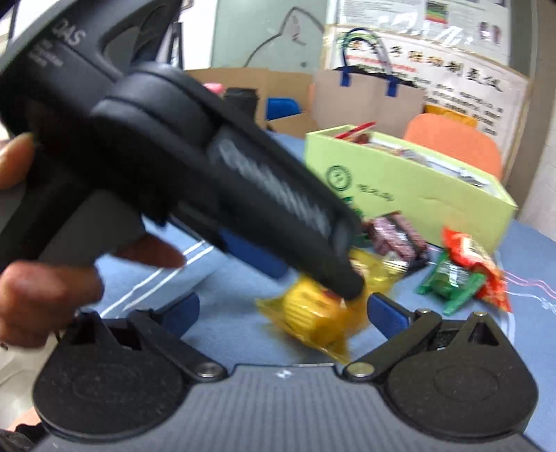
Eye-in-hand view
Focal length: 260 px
* **range to the surface at (413, 352):** 6.7 centimetres
* **more distant of the surface at (397, 43) / the surface at (135, 324):** the surface at (397, 43)
* **point-to-point distance the surface at (413, 352)–the surface at (135, 324):** 8.9 centimetres
* **the surface at (479, 120) camera depth:** 79.9 centimetres
